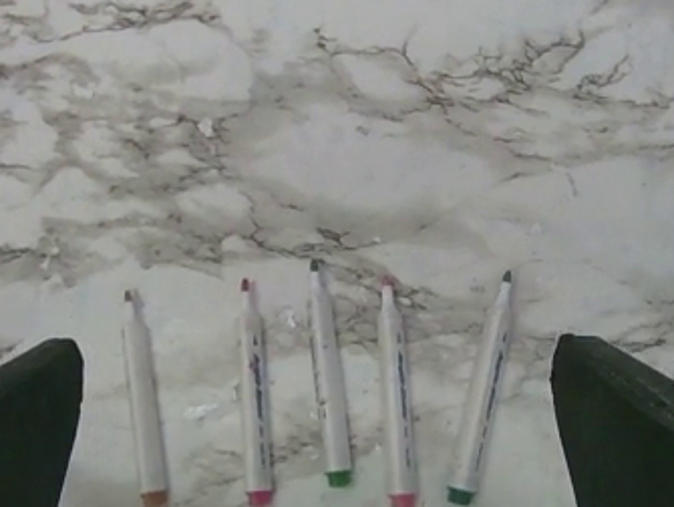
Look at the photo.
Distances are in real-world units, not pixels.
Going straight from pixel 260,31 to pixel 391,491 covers 267 millimetres.
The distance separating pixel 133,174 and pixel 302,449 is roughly 184 millimetres.
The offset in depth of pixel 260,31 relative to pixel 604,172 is 68 millimetres.
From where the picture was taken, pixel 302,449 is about 388 millimetres away.
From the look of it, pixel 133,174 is 452 millimetres from the camera.
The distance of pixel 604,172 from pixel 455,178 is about 74 millimetres.
